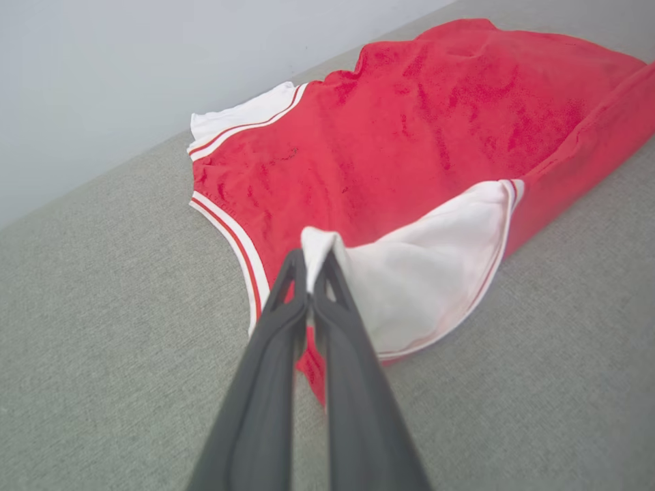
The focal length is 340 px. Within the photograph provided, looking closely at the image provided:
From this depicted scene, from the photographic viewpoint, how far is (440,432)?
0.567 ft

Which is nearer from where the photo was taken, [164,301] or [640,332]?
[640,332]

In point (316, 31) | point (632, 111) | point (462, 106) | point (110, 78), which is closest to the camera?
point (632, 111)

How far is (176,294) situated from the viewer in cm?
24.0

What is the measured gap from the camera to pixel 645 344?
0.605ft

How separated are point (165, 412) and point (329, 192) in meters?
0.182

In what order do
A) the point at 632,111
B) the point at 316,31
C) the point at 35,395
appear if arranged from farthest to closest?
the point at 316,31 > the point at 632,111 > the point at 35,395

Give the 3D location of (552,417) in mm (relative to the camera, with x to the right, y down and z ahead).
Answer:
(116, 89, 171)

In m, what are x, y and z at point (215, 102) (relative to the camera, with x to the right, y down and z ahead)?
(-0.190, -0.243, 0.557)

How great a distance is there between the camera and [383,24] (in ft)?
2.095

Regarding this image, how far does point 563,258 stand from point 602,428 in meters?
0.099

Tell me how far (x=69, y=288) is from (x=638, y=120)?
1.542 feet

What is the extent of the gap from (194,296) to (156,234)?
0.084 m

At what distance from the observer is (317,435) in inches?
6.94

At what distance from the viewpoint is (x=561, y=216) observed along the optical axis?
0.759 ft

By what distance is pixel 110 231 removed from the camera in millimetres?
303

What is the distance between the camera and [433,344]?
0.196m

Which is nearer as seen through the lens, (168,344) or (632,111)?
(168,344)

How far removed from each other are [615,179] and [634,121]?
0.052m

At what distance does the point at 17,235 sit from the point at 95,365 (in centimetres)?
24.3

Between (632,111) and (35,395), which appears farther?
(632,111)

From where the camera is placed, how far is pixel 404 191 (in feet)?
0.836

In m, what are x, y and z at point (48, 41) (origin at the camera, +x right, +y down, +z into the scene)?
(-0.358, -0.262, 0.402)
